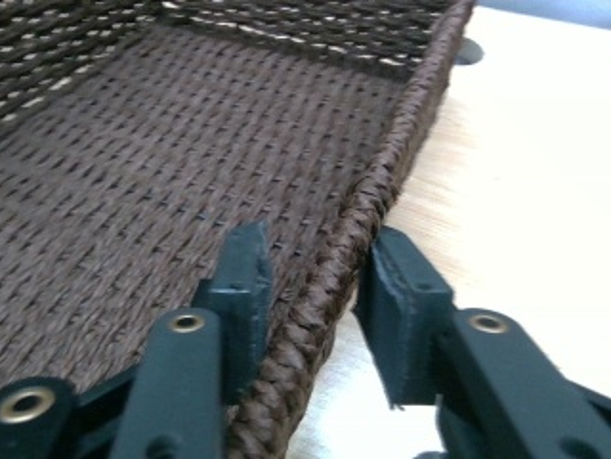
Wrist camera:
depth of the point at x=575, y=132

29.7 centimeters

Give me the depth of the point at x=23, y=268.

19.0 centimeters

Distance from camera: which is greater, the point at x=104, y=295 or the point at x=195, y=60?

The point at x=195, y=60

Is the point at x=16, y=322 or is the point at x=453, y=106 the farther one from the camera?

The point at x=453, y=106

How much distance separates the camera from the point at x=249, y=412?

6.8 centimeters

